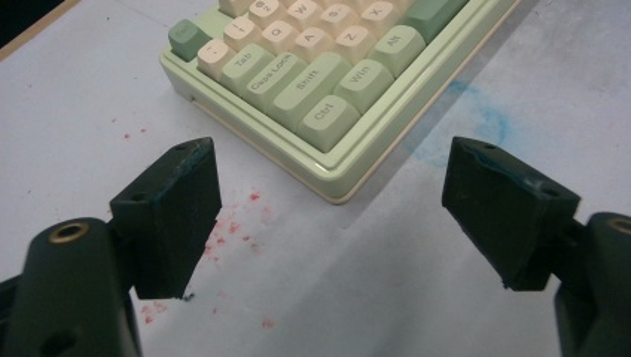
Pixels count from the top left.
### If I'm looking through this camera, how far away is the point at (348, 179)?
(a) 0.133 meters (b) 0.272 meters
a

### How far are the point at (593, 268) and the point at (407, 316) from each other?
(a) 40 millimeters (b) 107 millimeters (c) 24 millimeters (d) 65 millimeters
d

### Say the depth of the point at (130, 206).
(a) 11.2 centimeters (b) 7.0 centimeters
b

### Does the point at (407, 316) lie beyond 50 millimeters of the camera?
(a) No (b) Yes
b

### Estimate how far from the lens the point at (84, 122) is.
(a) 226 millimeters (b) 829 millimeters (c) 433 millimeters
a

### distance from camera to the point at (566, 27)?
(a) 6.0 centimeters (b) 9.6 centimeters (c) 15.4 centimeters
c

